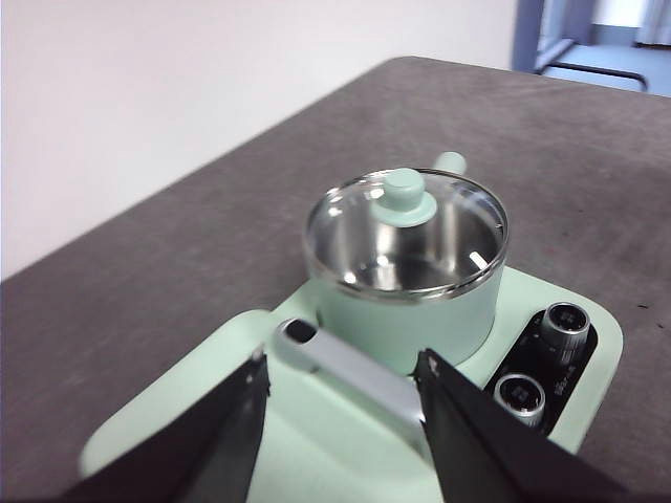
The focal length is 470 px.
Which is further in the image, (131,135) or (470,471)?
(131,135)

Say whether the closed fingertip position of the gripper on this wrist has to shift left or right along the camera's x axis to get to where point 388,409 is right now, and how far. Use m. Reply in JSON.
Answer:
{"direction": "right", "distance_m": 0.026}

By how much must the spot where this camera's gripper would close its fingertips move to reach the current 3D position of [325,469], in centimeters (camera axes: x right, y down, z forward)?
(-1.1, 10.4, 15.4)

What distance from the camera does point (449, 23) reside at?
1207mm

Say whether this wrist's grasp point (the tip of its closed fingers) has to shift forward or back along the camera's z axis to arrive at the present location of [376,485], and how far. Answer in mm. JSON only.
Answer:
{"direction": "forward", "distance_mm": 143}

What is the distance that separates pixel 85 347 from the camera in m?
0.504

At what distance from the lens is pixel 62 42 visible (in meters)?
0.557

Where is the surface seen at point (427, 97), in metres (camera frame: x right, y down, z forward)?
(0.156, -0.287, 0.889)

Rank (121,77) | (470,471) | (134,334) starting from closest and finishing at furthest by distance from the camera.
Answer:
(470,471) → (134,334) → (121,77)

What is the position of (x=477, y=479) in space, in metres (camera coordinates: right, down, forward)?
(0.022, 0.038, 0.080)

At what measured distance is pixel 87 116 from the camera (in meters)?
0.610

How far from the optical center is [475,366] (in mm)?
373

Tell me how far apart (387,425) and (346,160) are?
0.511m

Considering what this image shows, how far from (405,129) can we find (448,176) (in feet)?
1.393

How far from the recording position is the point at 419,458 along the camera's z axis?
28.4cm

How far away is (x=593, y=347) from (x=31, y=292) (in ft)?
1.994

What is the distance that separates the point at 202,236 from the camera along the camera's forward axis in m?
0.631

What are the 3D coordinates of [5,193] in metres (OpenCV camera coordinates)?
(-0.401, -0.070, 0.568)

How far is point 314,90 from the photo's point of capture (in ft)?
3.002

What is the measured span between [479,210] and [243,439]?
31.8cm

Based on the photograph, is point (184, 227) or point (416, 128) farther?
point (416, 128)

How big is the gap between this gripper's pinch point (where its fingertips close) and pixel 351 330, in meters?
0.220

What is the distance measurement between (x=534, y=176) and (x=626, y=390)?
336 millimetres

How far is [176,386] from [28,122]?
0.410 meters

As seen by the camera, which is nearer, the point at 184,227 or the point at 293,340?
the point at 293,340

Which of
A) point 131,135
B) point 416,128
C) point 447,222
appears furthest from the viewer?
point 416,128

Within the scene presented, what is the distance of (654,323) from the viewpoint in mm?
451
